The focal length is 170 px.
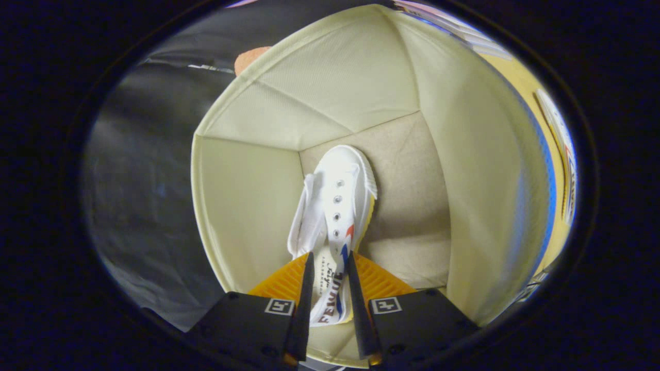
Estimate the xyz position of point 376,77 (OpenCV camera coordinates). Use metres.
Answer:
(0.030, -0.094, 0.090)

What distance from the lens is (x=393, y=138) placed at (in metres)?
0.181

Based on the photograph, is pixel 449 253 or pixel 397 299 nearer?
pixel 397 299

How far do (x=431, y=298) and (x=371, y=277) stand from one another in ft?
0.156

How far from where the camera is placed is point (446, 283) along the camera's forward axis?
0.521 ft

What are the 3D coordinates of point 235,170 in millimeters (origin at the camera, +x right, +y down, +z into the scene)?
(-97, -24, 146)

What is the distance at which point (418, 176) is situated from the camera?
0.175m

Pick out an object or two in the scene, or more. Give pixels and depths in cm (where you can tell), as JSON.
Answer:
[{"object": "open cream storage box", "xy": [247, 206], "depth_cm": 15.1}, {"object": "white canvas shoe", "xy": [337, 206]}]

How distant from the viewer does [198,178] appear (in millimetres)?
111

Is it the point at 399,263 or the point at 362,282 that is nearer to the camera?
the point at 362,282

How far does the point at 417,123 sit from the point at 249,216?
0.214m

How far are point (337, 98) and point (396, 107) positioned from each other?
2.55 inches

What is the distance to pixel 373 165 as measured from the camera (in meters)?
0.200

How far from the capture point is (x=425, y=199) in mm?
174

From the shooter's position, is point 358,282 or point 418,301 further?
point 358,282

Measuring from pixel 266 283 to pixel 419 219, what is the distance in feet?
0.571

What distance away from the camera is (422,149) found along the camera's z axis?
0.548ft

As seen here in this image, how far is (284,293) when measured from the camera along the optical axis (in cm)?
8.0
